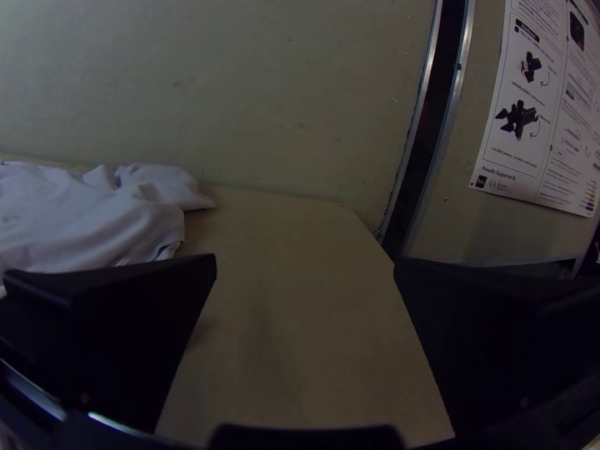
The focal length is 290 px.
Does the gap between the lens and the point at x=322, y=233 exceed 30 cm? yes
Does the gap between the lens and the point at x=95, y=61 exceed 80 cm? no
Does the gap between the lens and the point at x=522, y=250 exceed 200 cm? no
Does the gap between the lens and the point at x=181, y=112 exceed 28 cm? yes
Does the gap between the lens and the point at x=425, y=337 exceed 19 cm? no
